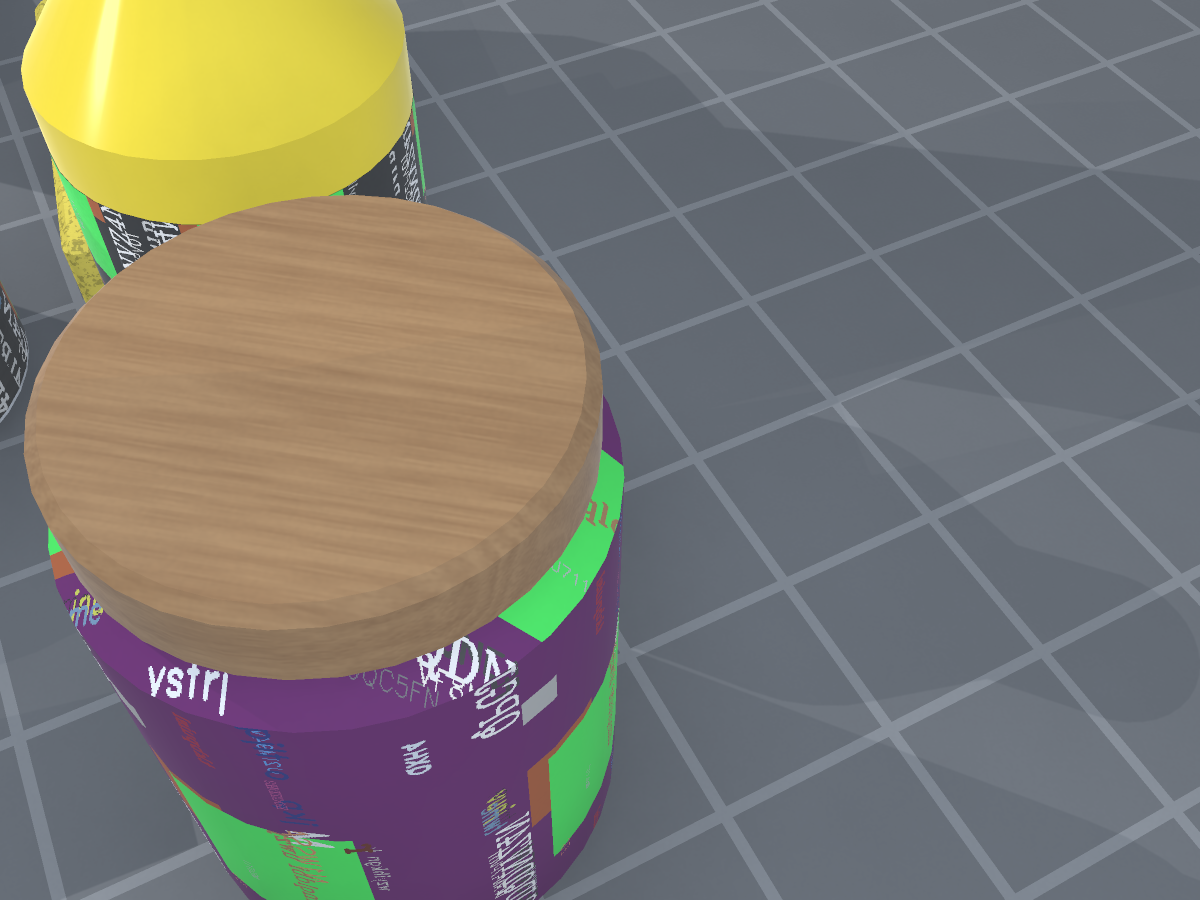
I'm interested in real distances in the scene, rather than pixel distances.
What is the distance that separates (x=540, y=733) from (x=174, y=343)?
70 millimetres

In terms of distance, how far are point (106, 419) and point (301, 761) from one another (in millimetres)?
47

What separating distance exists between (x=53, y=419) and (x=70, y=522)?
16 millimetres

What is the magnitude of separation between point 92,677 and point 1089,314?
0.803ft

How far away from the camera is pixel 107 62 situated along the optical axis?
199 mm

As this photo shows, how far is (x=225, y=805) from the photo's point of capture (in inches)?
6.72

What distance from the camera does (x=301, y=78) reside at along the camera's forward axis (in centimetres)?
20.4

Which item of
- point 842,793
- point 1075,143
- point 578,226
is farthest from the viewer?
point 1075,143

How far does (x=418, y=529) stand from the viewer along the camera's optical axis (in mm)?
139

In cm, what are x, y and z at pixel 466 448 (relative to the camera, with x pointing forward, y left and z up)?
(14.6, 1.6, 0.0)

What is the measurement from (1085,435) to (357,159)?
0.176 metres

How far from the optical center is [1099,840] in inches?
9.06

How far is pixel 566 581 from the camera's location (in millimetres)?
156

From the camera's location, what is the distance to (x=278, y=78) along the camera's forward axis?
20.2 centimetres

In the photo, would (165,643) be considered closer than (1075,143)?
Yes

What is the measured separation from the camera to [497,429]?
0.486 feet

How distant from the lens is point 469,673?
149 millimetres

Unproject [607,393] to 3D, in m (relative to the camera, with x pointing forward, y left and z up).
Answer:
(0.297, -0.002, 0.013)

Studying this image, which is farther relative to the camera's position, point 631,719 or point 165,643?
point 631,719

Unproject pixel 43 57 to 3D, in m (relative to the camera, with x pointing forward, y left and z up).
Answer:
(0.208, 0.092, 0.065)

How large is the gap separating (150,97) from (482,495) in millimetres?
102

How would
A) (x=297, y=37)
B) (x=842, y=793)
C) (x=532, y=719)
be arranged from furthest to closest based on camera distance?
(x=842, y=793) → (x=297, y=37) → (x=532, y=719)
